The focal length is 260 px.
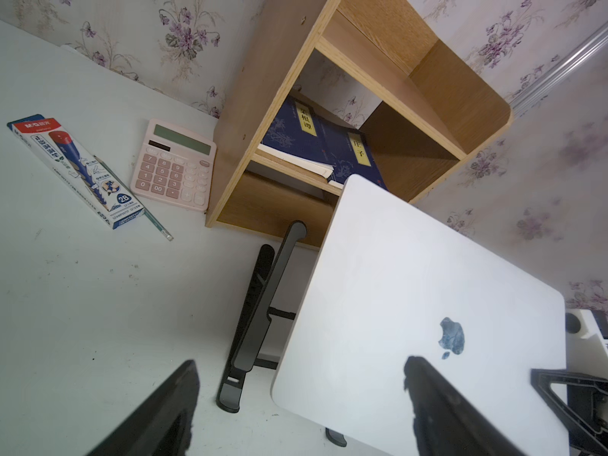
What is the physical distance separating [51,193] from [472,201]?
1.044m

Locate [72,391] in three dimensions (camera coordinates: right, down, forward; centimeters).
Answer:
(-23.4, 15.5, 26.2)

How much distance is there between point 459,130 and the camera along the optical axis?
1.383 feet

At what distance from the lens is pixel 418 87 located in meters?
0.506

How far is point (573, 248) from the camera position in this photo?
0.644 m

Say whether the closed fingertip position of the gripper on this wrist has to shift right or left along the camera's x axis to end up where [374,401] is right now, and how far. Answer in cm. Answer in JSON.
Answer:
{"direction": "right", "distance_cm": 5.8}

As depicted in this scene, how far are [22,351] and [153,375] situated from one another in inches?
4.81

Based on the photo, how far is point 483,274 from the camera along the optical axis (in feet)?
0.883

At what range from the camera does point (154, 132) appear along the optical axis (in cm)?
44.9

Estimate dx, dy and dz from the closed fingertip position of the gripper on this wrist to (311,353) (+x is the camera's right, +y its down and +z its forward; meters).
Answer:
(0.004, 0.043, 0.106)

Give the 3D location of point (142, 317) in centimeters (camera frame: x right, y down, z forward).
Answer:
(-20.4, 10.6, 32.6)

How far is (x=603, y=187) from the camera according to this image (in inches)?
24.38

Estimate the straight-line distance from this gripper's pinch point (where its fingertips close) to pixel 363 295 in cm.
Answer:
13.6

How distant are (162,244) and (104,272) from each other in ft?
0.258

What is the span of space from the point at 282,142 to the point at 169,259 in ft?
0.763

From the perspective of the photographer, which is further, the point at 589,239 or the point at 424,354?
the point at 589,239

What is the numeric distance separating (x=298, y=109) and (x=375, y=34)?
0.649ft

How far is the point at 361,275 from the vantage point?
0.224 meters

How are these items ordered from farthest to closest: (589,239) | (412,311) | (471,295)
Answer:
(589,239)
(471,295)
(412,311)

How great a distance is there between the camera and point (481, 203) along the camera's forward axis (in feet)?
2.730

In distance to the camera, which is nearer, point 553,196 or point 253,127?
point 253,127

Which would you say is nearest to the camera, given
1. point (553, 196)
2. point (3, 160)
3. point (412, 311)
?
point (412, 311)

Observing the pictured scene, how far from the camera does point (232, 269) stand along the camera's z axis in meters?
0.433

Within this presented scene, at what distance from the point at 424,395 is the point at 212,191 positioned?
436mm

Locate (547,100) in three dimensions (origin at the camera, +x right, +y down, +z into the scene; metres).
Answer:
(0.718, -0.352, 0.740)

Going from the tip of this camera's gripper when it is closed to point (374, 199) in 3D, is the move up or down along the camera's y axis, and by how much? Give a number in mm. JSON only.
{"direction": "up", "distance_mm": 74}

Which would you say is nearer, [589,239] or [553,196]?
[589,239]
